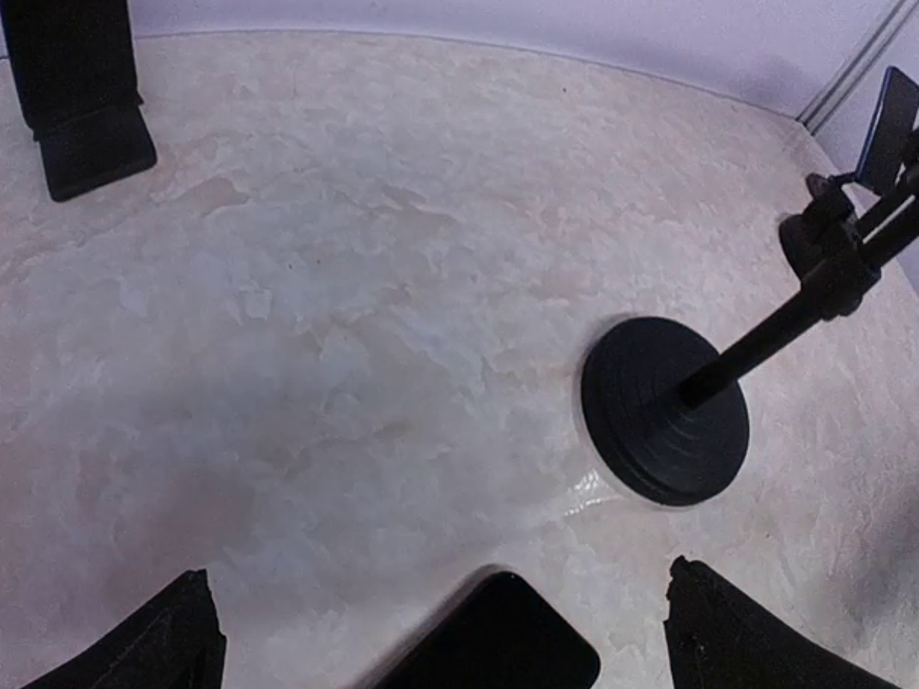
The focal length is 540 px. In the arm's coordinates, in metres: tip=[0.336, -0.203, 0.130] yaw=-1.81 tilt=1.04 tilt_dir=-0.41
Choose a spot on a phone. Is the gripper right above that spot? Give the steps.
Phone: pixel (503, 647)
Spot straight below the gripper: (360, 620)
Gap right in the picture: about 0.058 m
Gap up in the picture: about -0.013 m
Picture right, in the arm's axes = (cos(yaw), sin(yaw)) = (cos(-1.81), sin(-1.81)) = (-0.237, -0.972)
Picture up, in the arm's axes = (-sin(yaw), cos(yaw)) = (0.972, -0.237)
Move = gap right * picture right + gap up * picture up = 0.058 * (-0.237, -0.972) + (-0.013) * (0.972, -0.237) = (-0.026, -0.053) m
Goal = tip + move = (0.336, -0.203) + (-0.026, -0.053) = (0.310, -0.256) m
Length of the move = sqrt((-0.026)^2 + (-0.053)^2) = 0.059 m
Lined up (within 0.02 m)? 0.059 >= 0.02, so no
